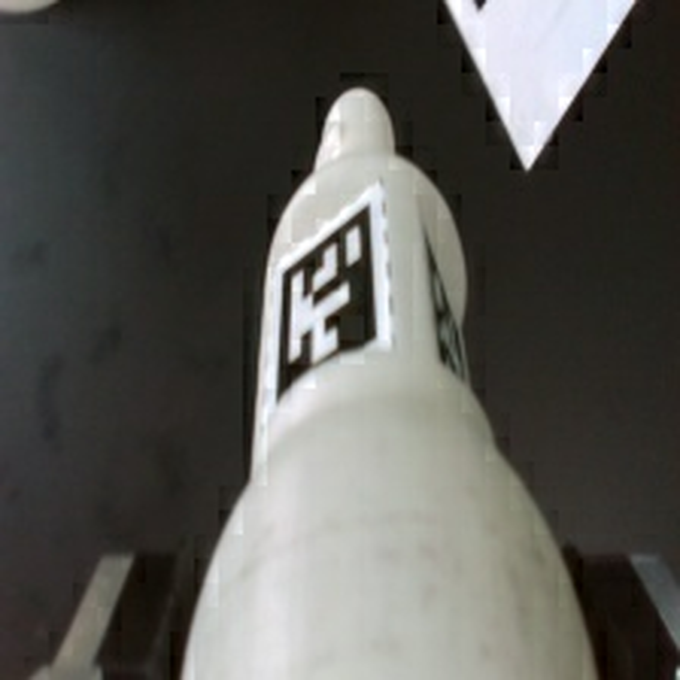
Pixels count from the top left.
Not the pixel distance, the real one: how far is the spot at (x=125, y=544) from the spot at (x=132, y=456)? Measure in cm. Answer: 2.3
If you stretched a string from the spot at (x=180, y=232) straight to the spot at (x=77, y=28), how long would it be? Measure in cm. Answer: 6.9
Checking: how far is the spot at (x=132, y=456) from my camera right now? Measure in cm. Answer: 22.1
